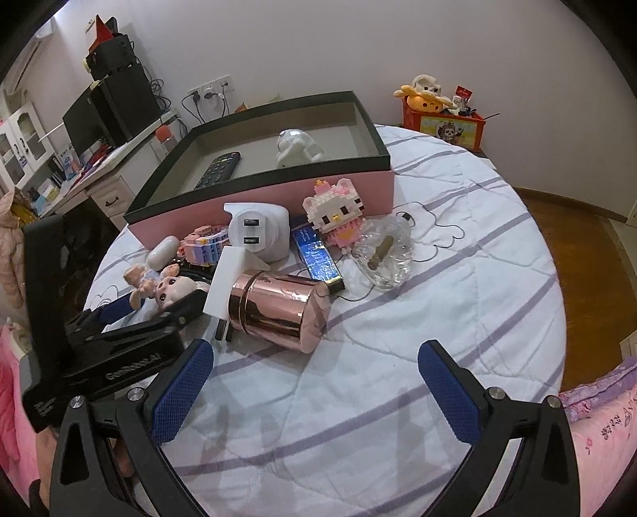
Input: Would you say the rose-gold canister at column 282, row 311 or the white plug adapter at column 256, row 235 is farther from the camera?
Output: the white plug adapter
Input: Check whether the width of the blue box at column 316, row 256 is under 1.4 inches.
Output: yep
Input: Quick one: depth of the white charger block at column 225, row 279?
Output: roughly 6.1 inches
Input: Estimate how far from the lens the doll at column 168, row 285 is.
Output: roughly 6.6 inches
